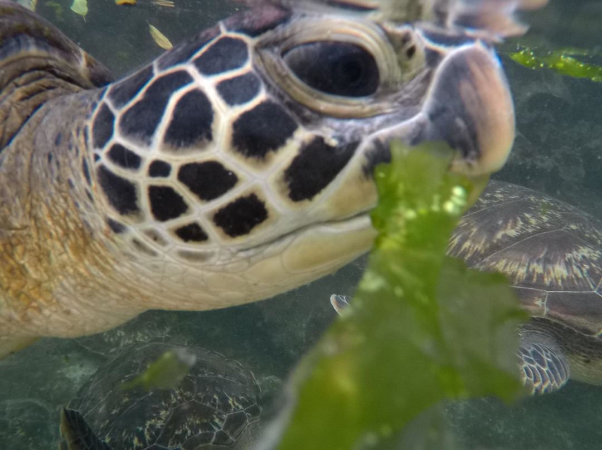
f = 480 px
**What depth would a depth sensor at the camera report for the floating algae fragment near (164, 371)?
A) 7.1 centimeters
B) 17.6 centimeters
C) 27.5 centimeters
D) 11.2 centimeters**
C

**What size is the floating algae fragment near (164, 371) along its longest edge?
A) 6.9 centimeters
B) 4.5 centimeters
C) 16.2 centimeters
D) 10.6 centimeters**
B

